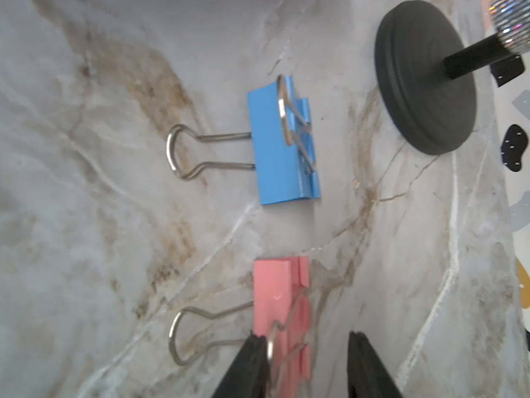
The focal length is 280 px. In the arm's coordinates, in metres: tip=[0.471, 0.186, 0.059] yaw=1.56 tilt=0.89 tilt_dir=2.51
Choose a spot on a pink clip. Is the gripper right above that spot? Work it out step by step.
Pink clip: pixel (281, 290)
Spot straight below the gripper: (281, 334)
Offset right in the image ≈ 0.001 m
Offset up in the image ≈ 0.016 m
Image right, in the arm's axes = (cos(yaw), sin(yaw)) = (cos(1.56), sin(1.56)) = (0.011, 1.000)
Image up, in the arm's axes = (-sin(yaw), cos(yaw)) = (-1.000, 0.011)
Move = offset right * image right + offset up * image up = 0.001 * (0.011, 1.000) + 0.016 * (-1.000, 0.011) = (-0.016, 0.001) m
New position = tip + move = (0.471, 0.186) + (-0.016, 0.001) = (0.455, 0.187) m
Distance to move = sqrt((-0.016)^2 + 0.001^2) = 0.016 m
Lined up (within 0.02 m)? 0.016 < 0.02, so yes
